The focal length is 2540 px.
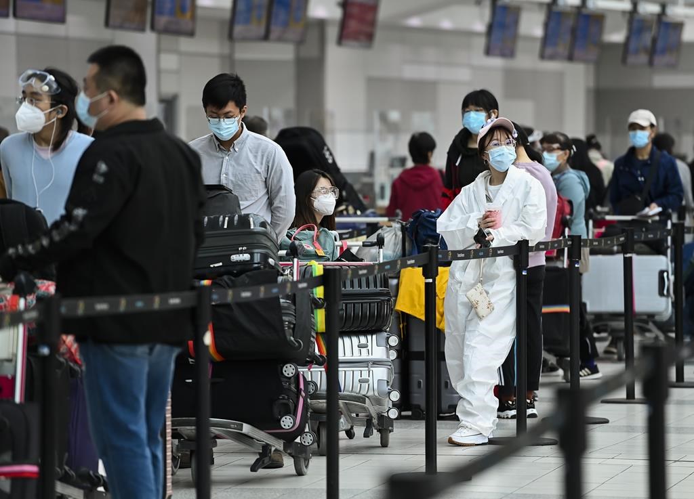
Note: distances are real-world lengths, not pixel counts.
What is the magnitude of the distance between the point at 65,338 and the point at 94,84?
1.49 metres

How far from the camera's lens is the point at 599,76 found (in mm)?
57875

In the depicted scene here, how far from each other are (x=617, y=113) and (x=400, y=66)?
14141mm

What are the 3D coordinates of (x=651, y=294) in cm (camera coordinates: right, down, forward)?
(228, 34, 1905)

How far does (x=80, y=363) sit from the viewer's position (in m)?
8.88

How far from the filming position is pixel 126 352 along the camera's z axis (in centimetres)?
745

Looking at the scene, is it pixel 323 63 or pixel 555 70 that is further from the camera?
pixel 555 70

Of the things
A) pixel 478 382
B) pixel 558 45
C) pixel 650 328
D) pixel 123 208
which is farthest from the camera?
pixel 558 45

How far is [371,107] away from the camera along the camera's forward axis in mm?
43281

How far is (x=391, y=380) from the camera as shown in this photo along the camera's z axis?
41.4 feet

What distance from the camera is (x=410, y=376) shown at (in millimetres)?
14305

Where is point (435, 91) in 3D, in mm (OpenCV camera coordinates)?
(1579, -2832, 45375)

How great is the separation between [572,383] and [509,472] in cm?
209

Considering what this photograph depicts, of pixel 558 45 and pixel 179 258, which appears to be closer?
pixel 179 258

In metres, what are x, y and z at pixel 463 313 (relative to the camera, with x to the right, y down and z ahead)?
(0.57, 0.31, 12.39)

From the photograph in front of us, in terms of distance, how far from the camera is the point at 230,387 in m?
10.6

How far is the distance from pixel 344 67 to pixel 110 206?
3538 cm

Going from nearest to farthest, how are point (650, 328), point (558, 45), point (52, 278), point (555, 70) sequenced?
point (52, 278)
point (650, 328)
point (558, 45)
point (555, 70)

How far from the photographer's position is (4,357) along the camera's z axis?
818 centimetres

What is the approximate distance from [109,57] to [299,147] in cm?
899

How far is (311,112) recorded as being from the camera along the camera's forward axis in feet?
134

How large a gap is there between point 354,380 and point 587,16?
31691 millimetres

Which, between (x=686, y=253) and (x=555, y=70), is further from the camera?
(x=555, y=70)
